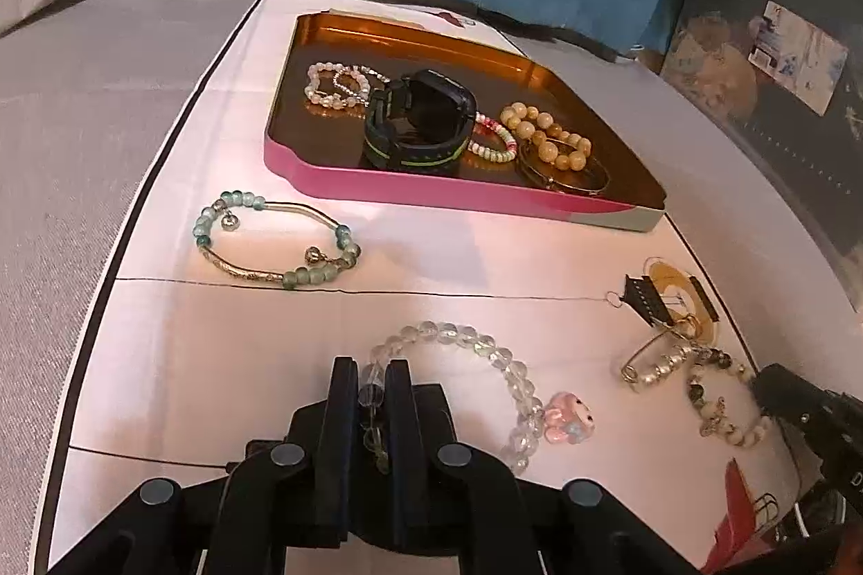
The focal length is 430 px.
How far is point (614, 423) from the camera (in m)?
0.133
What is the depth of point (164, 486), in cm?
6.3
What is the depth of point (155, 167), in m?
0.186
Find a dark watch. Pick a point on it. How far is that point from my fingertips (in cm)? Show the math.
Where the fingertips would meet: pixel (370, 372), depth ~ 13.1 cm
Dark watch: pixel (420, 128), depth ~ 24.0 cm
Ahead = object depth - fingertip depth = 24.0 - 13.1 = 10.9 cm
Right of the fingertips ~ 2.9 cm
Down from the fingertips ~ -11.2 cm
Total distance = sqrt(ahead**2 + right**2 + down**2) = sqrt(10.9**2 + 2.9**2 + (-11.2)**2) = 15.9 cm
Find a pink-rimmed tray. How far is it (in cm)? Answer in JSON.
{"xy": [445, 194], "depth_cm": 19.3}
